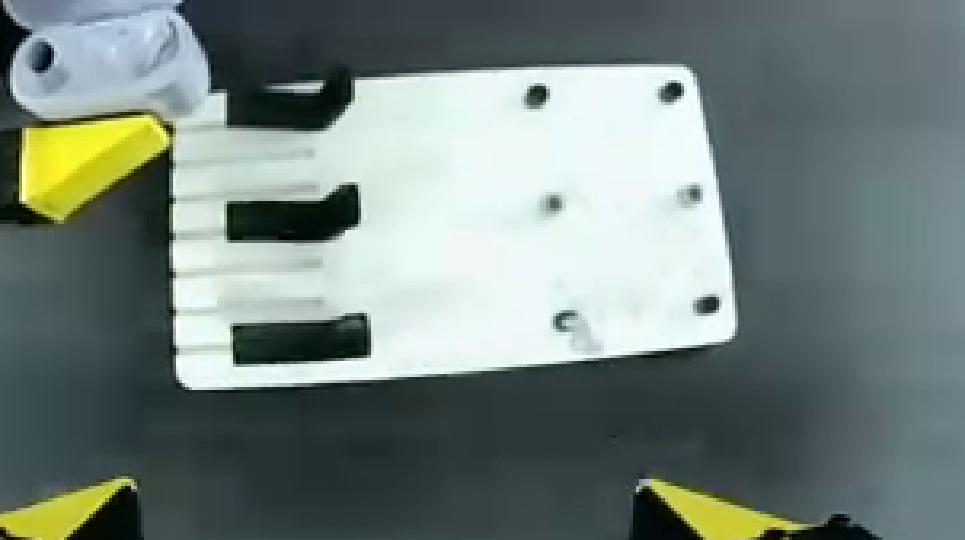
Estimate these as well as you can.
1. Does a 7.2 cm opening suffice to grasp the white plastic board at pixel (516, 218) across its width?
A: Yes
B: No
B
